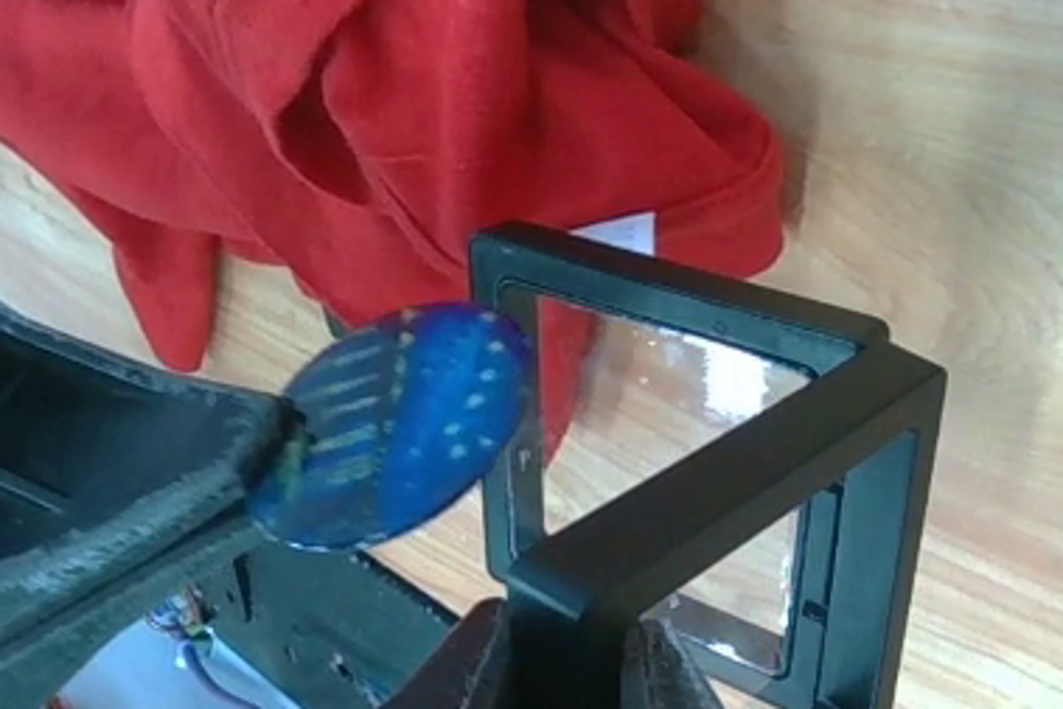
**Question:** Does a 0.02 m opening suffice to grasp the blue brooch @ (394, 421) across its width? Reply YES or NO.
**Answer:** NO

